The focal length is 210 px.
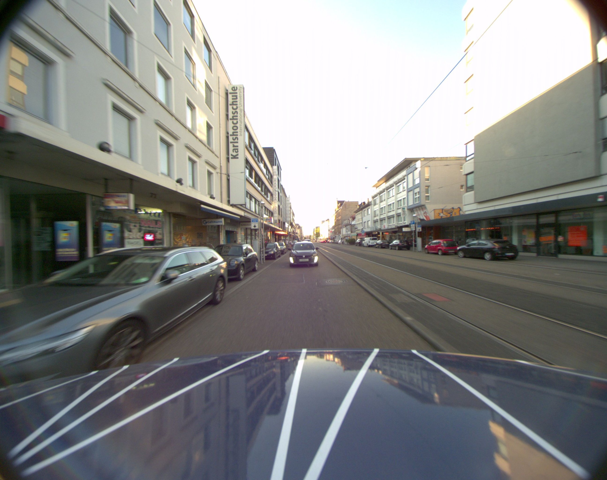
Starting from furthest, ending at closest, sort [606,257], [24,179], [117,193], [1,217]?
1. [606,257]
2. [117,193]
3. [24,179]
4. [1,217]

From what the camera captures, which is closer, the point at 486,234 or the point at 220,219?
the point at 220,219

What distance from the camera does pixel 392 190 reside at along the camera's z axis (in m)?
41.6

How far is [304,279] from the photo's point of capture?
9.12m

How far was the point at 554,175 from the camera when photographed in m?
14.0

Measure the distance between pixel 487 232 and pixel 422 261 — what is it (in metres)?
11.2

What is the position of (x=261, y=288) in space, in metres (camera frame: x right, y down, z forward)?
(-1.56, 1.65, 7.63)

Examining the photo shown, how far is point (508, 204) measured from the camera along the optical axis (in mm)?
17671

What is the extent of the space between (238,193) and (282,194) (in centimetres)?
4250

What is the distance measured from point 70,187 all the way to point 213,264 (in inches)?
186

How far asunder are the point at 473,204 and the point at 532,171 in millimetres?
6141

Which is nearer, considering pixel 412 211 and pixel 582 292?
pixel 582 292

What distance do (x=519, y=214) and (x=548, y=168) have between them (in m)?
3.29

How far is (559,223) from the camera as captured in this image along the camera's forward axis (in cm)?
1699

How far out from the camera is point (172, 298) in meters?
3.45

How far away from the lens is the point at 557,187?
14163 mm

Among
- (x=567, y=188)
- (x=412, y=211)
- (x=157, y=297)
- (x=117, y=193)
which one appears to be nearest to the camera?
(x=157, y=297)

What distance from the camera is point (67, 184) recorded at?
232 inches

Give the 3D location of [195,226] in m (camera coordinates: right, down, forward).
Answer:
(-7.21, -1.01, 14.07)

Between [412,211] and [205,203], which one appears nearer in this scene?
[205,203]

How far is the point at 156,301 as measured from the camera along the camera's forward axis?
3.13m

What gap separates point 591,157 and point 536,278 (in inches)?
403

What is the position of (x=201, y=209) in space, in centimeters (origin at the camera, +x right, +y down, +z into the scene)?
(-486, -153, 1000)
